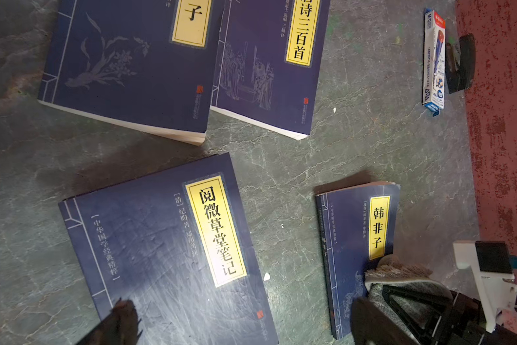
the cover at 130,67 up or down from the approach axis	up
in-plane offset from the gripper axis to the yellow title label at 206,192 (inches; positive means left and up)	[+1.2, +0.0]
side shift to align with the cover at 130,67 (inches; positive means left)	+3.9
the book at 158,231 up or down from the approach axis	down
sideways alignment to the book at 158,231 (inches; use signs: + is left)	+2.7
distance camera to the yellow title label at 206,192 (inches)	7.2
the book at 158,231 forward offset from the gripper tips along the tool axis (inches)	3.1
